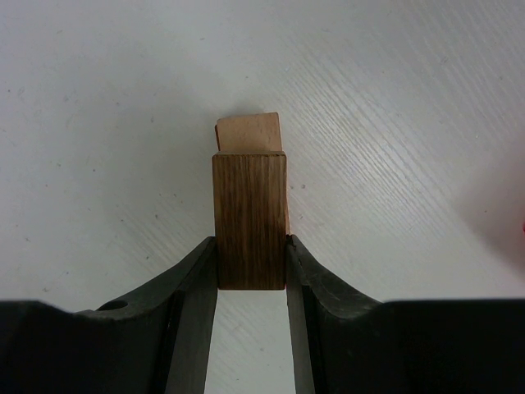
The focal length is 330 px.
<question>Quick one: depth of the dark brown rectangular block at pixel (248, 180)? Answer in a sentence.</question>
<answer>Relative to the camera, the dark brown rectangular block at pixel (248, 180) sits at a depth of 131 mm.</answer>
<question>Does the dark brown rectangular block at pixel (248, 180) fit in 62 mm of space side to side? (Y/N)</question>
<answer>Y</answer>
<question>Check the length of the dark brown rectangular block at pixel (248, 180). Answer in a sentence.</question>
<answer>The actual length of the dark brown rectangular block at pixel (248, 180) is close to 58 mm.</answer>
